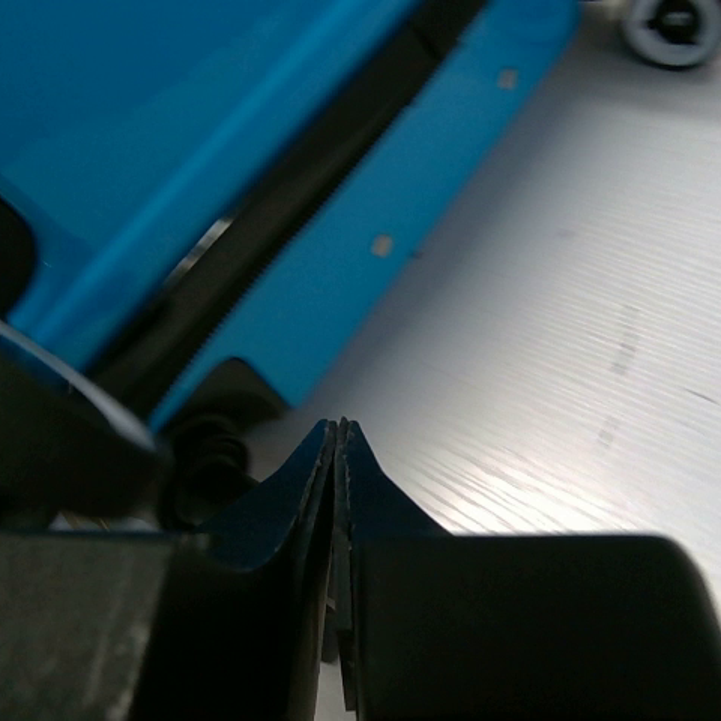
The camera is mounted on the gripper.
How far in the gripper's pointing direction does the black-and-white wheel at [673, 33] lie beyond the fingertips?
A: 19.6 inches B: 9.2 inches C: 42.0 inches
Answer:
B
Side of the black-and-white wheel at [673, 33] with respect to the end effector: left or right?
A: left B: right
Answer:
B
